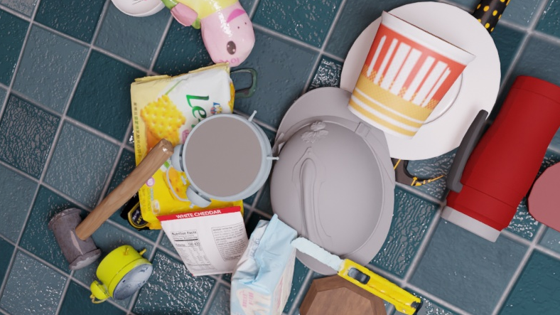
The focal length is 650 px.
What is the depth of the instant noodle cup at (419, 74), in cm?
81.9
